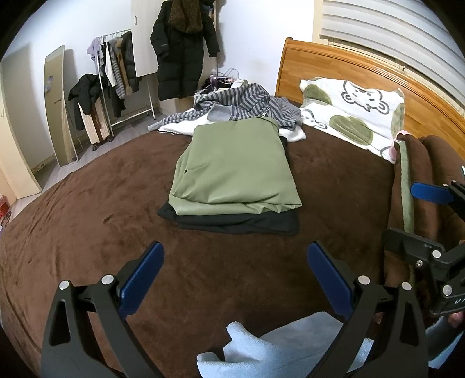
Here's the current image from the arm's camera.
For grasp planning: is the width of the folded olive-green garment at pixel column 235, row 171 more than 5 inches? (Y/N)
Y
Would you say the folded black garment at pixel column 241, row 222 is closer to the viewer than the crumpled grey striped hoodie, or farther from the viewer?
closer
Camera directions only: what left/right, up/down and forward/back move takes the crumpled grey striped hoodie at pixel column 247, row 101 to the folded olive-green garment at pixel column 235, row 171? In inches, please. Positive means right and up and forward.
-1.9, -12.5, -11.7
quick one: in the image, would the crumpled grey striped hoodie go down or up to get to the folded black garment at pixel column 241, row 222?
down
